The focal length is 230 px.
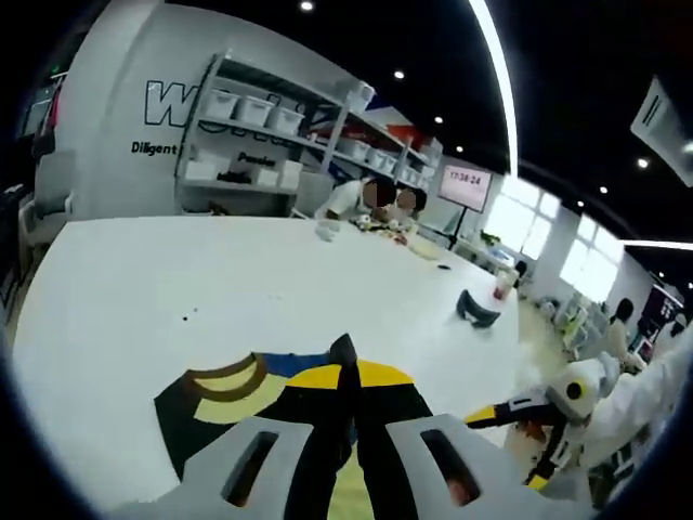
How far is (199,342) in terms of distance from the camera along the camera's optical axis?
0.306m

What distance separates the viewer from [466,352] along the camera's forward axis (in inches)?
20.87

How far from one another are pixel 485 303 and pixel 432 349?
1.966ft

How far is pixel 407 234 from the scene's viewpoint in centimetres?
173.0

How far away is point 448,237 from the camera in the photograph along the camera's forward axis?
6.427ft

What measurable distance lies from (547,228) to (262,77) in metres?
5.979

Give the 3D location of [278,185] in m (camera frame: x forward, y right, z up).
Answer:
(2.199, -0.751, 0.762)

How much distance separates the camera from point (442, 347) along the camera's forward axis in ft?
1.738

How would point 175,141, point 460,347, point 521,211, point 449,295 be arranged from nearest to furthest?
point 460,347, point 449,295, point 175,141, point 521,211

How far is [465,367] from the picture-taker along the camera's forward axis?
46.8 centimetres

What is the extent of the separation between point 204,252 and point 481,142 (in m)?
5.336

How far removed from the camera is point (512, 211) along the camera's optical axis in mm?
4421

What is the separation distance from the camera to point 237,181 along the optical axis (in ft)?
6.036

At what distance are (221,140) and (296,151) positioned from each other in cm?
101.0

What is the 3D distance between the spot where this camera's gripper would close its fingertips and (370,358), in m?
0.338

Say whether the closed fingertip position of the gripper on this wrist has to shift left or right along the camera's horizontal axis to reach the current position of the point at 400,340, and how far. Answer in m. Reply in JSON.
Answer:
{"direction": "right", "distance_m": 0.116}

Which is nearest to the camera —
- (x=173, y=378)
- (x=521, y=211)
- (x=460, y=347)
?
(x=173, y=378)

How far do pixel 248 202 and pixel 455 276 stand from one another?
2308 mm

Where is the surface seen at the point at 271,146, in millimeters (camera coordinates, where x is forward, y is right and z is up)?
(2417, -973, 1365)

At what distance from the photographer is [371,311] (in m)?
0.592

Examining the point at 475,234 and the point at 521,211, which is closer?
the point at 475,234

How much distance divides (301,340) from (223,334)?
149 millimetres

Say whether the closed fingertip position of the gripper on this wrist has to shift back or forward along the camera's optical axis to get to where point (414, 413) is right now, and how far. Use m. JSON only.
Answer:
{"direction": "back", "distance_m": 0.065}

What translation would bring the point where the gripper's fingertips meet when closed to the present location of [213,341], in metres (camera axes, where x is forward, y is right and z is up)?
(0.199, -0.233, -0.089)

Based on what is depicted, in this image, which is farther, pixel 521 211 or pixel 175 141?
pixel 521 211

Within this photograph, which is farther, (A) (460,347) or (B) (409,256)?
(B) (409,256)

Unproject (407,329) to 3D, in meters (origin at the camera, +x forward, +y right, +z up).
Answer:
(0.561, 0.144, -0.180)
